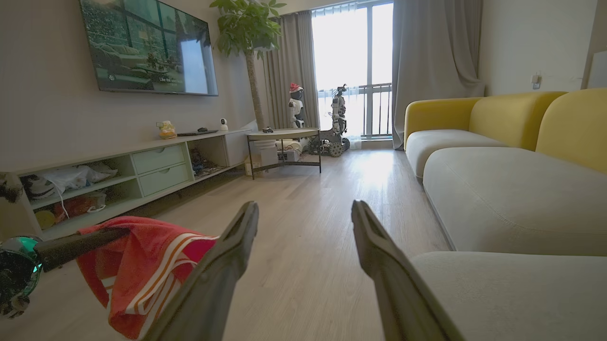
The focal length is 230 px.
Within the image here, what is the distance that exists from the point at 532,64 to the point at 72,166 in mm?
3310

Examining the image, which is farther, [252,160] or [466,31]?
[466,31]

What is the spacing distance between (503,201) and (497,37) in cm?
279.1

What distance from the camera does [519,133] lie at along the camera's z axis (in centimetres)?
144.4

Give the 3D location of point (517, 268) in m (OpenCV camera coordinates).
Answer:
(0.366, 0.168, 0.388)

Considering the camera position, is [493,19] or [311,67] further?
[311,67]

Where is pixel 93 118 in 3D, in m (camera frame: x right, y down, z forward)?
(-1.418, -0.353, 1.563)

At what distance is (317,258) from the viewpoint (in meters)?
1.054

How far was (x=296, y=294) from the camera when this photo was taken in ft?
2.787

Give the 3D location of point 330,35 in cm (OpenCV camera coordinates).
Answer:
(43.6, -208.1, 361.1)

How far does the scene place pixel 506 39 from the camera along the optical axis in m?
2.278

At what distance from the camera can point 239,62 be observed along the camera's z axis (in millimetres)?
3093

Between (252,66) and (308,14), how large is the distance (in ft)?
4.605

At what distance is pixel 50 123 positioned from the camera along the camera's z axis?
4.456 ft

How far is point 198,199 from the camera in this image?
77.51 inches

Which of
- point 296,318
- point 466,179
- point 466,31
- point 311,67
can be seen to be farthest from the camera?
point 311,67

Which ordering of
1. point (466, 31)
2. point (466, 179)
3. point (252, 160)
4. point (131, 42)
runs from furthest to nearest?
point (466, 31) → point (252, 160) → point (131, 42) → point (466, 179)

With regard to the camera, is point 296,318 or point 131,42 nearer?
point 296,318

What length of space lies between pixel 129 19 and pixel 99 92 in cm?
63.4

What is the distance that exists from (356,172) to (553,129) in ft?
4.782

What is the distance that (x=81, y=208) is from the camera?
1326 mm

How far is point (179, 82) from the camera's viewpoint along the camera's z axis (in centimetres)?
214.6

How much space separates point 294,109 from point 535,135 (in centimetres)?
265.9
